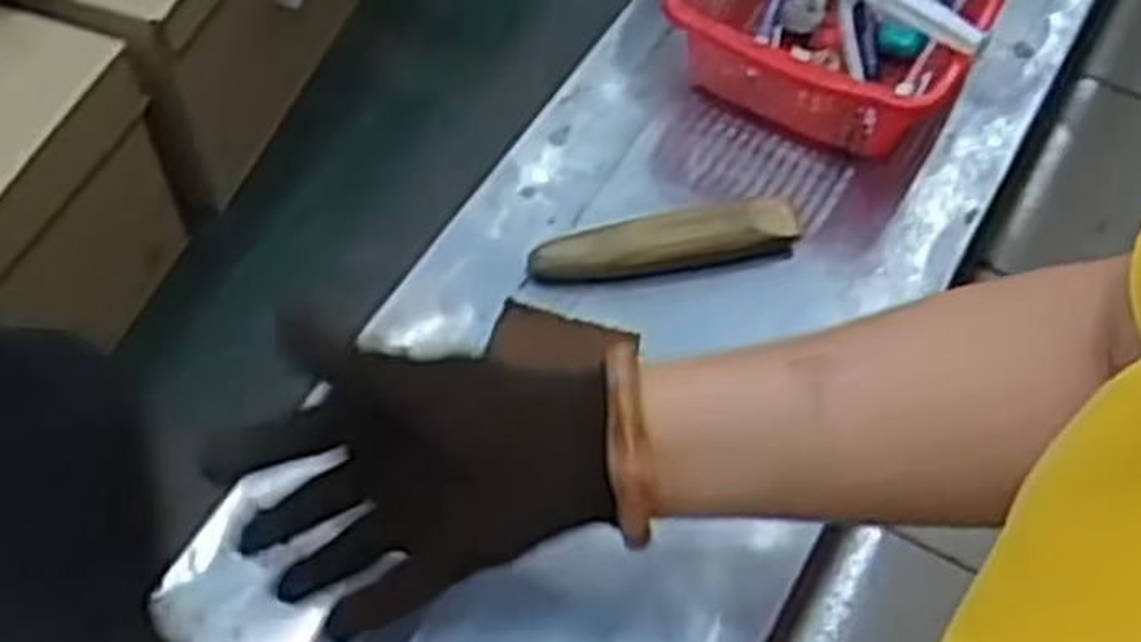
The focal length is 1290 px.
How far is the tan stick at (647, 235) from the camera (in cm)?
62.3
